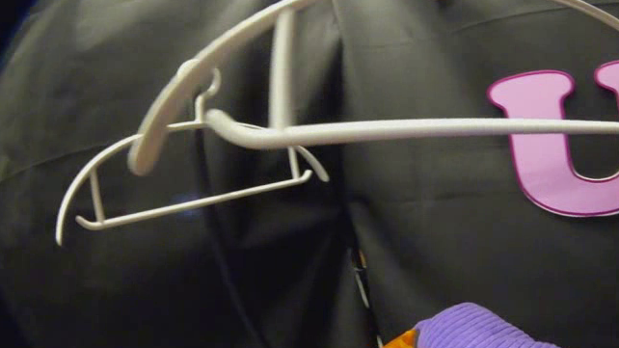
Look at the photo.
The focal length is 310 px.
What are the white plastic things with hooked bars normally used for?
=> They are normally used for hanging up clothes.
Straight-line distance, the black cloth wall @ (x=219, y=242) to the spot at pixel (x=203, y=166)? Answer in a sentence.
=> It's about 9.6 cm.
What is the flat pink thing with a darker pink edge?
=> A letter U
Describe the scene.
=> White hangers with nothing on them are in front of dark, creased fabric, one of them close to the camera. A pink letter with a darker edge is at the right, partly cut off by the photo's edge. Something purple and ridged, with a bit of orange beside it, shows at the bottom.
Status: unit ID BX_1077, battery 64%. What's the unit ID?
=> The unit ID is BX_1077.
